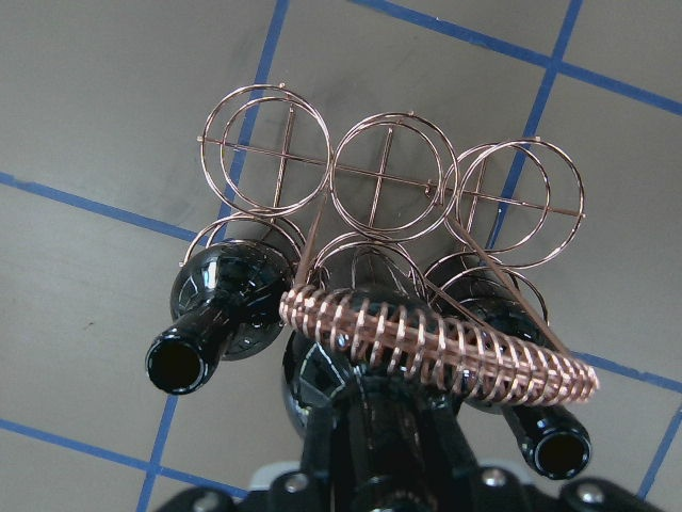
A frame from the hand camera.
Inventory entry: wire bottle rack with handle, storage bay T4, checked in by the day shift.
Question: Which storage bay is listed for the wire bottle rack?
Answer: The rack is listed in storage bay T4.

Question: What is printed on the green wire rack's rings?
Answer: Nothing; the rack is copper-coloured bare wire

Question: What's the depth to the held bottle at column 352, row 395?
Answer: 149mm.

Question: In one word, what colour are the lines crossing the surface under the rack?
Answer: Blue

Question: Quick one: depth of the coiled handle at column 437, row 341?
Answer: The depth is 136mm.

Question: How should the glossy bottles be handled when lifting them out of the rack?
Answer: Gently, without knocking them together

